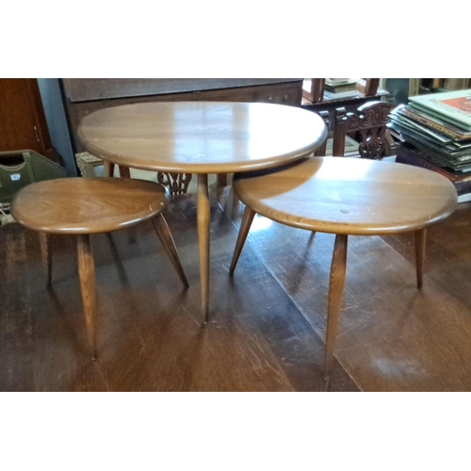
Find out if the small pebble-shaped table near (92, 218) is farther than 3 m from the camera nope
Is the round wooden table near (202, 145) less than 0.89 m from the camera? nope
Give me the range from the camera to the carved wooden chair back near (365, 130). 2.5 m
Work out how much farther the wooden cabinet near (171, 91) lies from the camera than the tapered wooden table leg near (204, 240) does. 0.6 m
